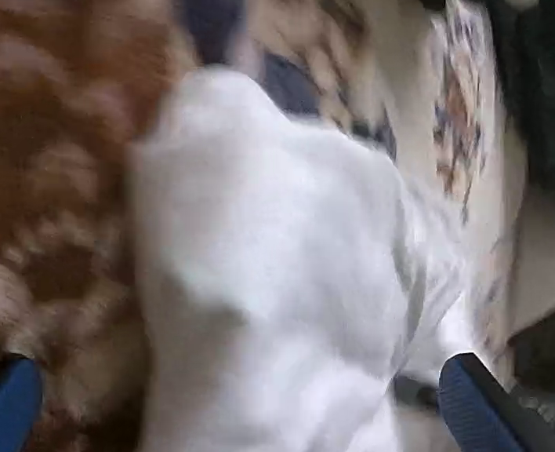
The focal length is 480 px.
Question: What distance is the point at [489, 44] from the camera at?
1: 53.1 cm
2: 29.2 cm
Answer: 1

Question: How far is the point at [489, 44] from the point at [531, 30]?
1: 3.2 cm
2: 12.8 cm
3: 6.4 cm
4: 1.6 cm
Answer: 3

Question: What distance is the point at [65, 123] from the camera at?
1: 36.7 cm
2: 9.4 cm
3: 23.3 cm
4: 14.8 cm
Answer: 2

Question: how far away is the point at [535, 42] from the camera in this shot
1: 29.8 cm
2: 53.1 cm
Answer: 2

